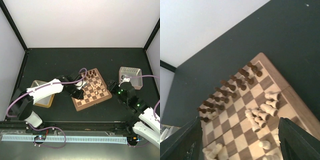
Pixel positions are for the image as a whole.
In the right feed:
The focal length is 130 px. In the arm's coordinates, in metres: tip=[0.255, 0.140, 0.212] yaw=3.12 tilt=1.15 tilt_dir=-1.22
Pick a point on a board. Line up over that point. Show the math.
Board: at (241, 103)
Where the gripper would land: (311, 147)
Gap right in the image ≈ -0.136 m
Gap up in the image ≈ 0.108 m
Image right, in the arm's axes = (cos(yaw), sin(yaw)) = (cos(3.12), sin(3.12)) = (-1.000, 0.022)
Image up, in the arm's axes = (-sin(yaw), cos(yaw)) = (-0.022, -1.000)
Move = gap right · image right + gap up · image up = -0.136 · (-1.000, 0.022) + 0.108 · (-0.022, -1.000) = (0.134, -0.111) m
Target = tip + move = (0.255, 0.140) + (0.134, -0.111) = (0.389, 0.029) m
Length of the move = √(0.134² + (-0.111)²) = 0.174 m
Lined up to begin with (within 0.02 m)? 0.174 ≥ 0.02, so no
